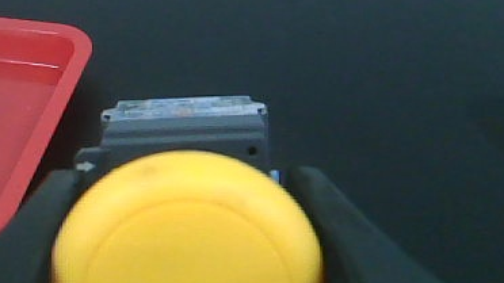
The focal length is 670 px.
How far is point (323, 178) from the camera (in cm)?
11.1
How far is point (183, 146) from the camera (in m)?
0.135
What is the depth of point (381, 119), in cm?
51.9
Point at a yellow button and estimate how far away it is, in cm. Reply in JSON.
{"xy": [189, 263], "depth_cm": 8.7}
